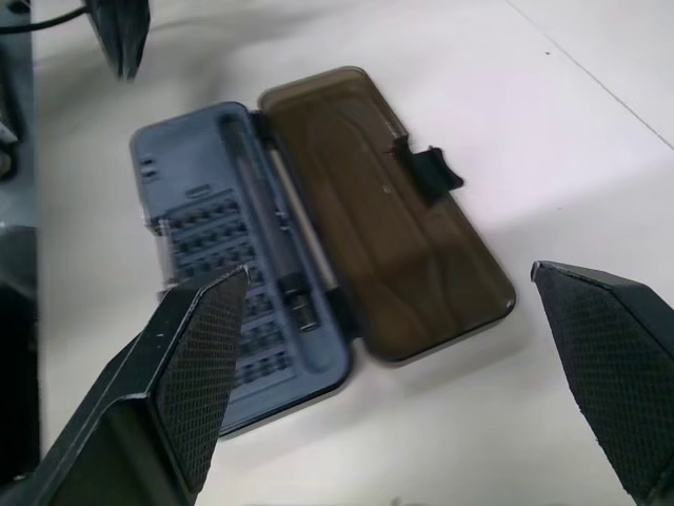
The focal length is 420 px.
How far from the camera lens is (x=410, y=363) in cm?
20.8

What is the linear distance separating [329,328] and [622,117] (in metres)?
0.264

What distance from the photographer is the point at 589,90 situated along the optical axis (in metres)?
0.309

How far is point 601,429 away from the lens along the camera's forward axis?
0.249 ft

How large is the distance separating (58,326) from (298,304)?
0.136 m

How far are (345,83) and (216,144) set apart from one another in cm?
10.5

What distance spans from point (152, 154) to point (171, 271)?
0.092 meters

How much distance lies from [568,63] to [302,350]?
30.8 centimetres

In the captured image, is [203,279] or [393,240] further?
[393,240]

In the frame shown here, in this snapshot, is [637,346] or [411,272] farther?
[411,272]

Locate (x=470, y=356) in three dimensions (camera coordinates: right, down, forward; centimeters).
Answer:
(6.9, 5.2, 20.7)

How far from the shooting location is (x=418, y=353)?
0.206 m

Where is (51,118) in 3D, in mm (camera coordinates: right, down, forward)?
(-212, -101, 309)

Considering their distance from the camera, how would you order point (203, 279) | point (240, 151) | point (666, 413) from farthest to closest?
point (240, 151) → point (203, 279) → point (666, 413)

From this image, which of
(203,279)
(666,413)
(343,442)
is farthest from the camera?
(343,442)

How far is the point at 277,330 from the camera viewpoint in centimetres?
20.7

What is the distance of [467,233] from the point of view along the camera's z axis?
23.6 centimetres

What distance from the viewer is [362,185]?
0.841 ft

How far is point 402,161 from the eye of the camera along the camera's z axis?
26.4 cm

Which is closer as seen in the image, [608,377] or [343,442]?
[608,377]

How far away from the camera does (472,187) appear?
264mm

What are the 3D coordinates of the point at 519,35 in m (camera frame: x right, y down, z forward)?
(0.158, -0.183, 0.347)

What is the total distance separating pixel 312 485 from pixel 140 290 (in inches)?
5.46
